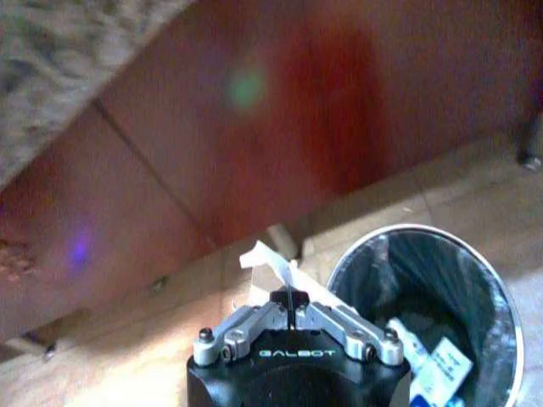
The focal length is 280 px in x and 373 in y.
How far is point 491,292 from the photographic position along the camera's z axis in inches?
13.72

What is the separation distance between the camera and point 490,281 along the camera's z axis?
345 millimetres

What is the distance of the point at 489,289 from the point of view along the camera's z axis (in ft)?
1.150

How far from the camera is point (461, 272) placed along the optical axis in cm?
39.0
